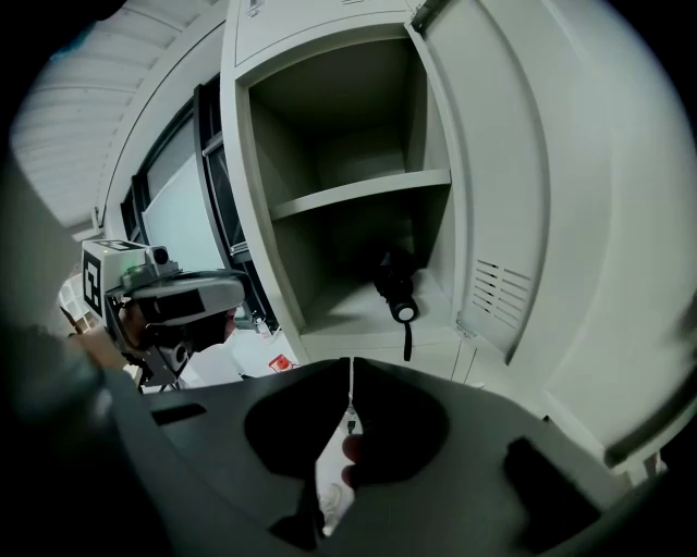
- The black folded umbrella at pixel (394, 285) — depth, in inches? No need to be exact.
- Close to 11 in.
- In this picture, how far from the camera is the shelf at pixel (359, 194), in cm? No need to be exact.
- Depth: 21 cm.
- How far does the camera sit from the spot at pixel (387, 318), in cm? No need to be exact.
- Maybe 27 cm.
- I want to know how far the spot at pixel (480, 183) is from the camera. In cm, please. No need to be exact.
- About 13 cm from the camera.
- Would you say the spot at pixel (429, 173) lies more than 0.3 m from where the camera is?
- no
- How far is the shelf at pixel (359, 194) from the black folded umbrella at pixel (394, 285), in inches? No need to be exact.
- About 6 in.
